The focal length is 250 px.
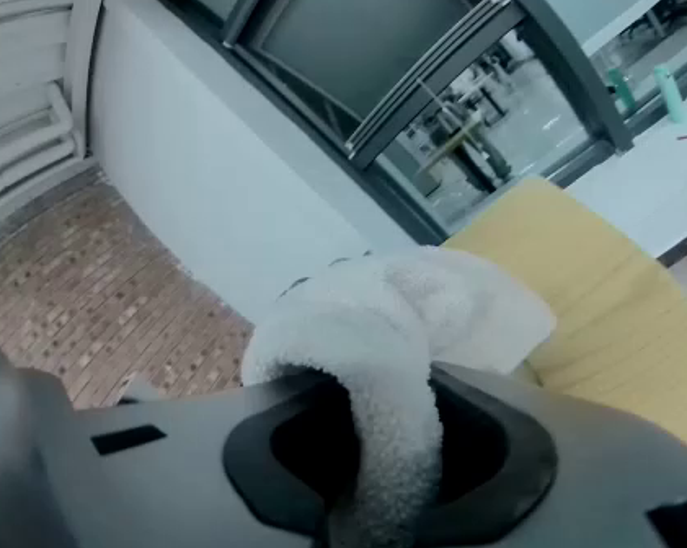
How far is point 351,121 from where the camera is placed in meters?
1.097

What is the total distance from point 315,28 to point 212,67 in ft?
1.584

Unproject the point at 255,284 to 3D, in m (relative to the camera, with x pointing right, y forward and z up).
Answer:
(-0.468, 1.327, -0.061)

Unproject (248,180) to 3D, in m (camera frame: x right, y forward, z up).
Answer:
(-0.373, 0.904, 0.348)

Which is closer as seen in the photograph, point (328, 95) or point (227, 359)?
point (328, 95)

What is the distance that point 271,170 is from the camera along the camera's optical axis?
83.8 cm

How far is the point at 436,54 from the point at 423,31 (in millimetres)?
293

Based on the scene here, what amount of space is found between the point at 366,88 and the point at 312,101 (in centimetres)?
26.0

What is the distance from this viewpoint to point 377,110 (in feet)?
2.634

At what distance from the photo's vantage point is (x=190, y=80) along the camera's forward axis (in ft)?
2.393

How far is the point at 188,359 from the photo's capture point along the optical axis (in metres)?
1.340

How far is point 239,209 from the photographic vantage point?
1020 mm

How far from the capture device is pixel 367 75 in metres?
0.909

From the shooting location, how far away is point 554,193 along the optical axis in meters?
0.295

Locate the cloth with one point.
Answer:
(395, 309)

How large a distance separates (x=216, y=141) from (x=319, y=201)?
1.589ft

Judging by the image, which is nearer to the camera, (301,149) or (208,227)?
(301,149)

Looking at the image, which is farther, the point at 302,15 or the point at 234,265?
the point at 234,265
